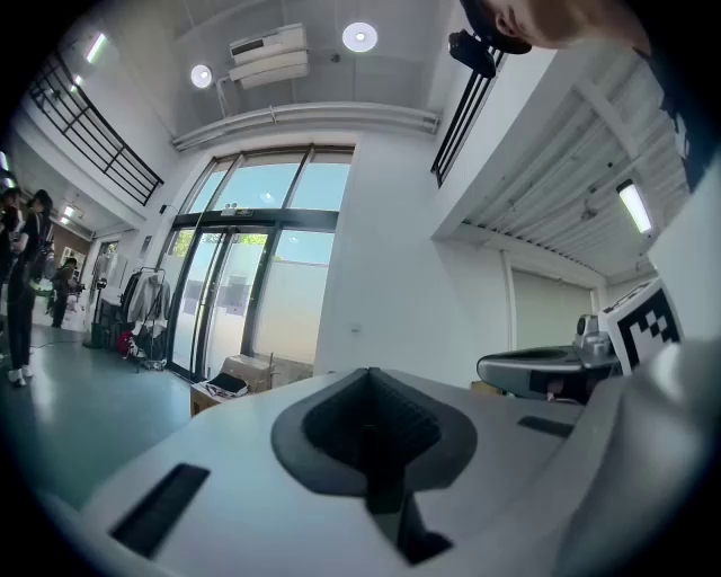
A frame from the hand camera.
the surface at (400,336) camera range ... 1.64 m.
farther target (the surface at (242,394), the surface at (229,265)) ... The surface at (229,265).
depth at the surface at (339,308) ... 1.69 m.
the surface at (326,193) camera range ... 2.42 m.
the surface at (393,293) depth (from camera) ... 1.75 m.
